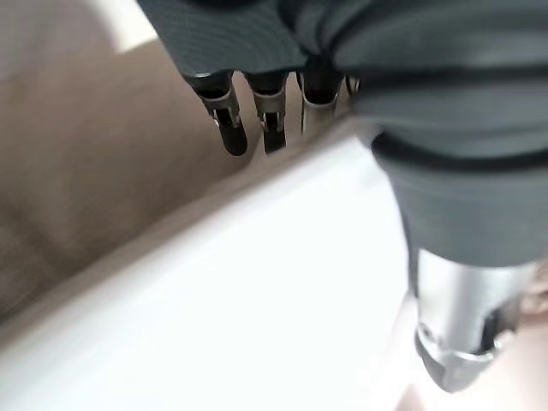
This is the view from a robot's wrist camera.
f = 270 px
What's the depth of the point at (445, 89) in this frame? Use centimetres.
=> 6.4 cm
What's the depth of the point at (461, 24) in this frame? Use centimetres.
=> 5.5 cm
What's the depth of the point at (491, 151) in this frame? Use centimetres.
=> 7.3 cm
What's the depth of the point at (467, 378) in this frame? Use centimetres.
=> 24.0 cm
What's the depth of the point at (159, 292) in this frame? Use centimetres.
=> 13.8 cm
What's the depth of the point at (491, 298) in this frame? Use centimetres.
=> 17.4 cm
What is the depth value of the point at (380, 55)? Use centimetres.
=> 6.9 cm
